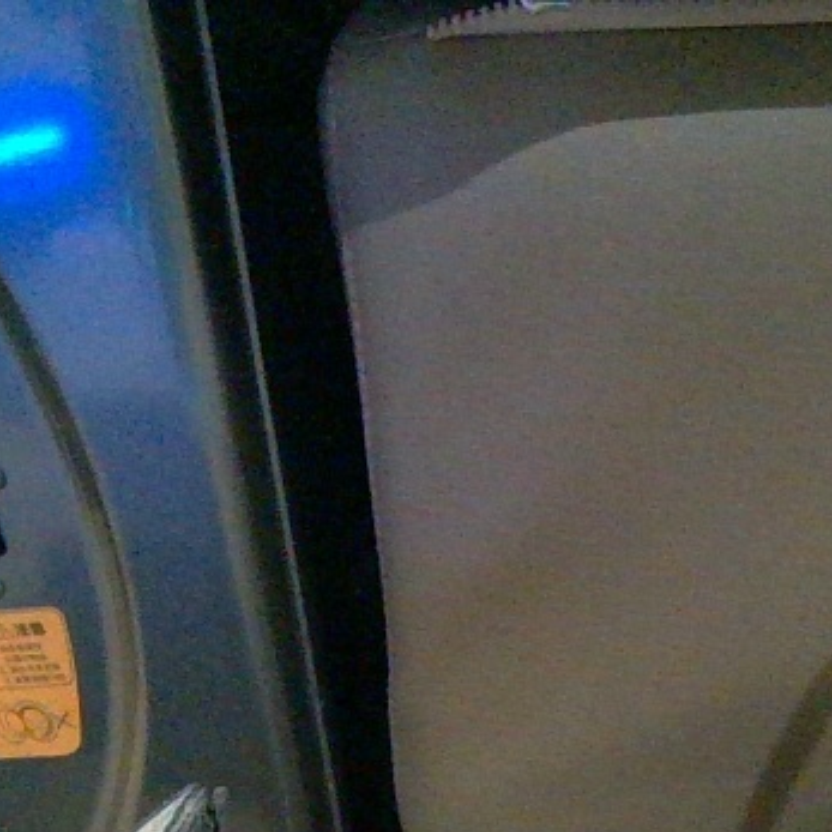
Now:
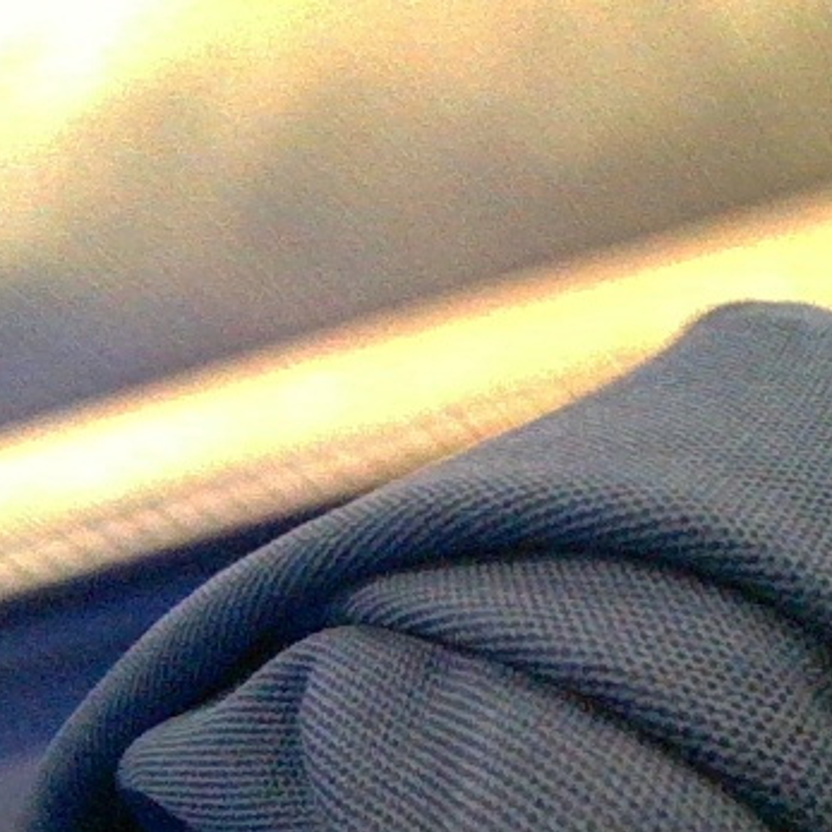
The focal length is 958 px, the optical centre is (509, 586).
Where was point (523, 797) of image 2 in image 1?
moved
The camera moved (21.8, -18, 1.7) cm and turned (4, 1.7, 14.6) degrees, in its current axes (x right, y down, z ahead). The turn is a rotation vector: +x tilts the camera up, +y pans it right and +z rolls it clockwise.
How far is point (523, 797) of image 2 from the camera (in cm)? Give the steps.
Match in image 1: it moved, so can't triangulate
Depth by eye: about 6.0 cm
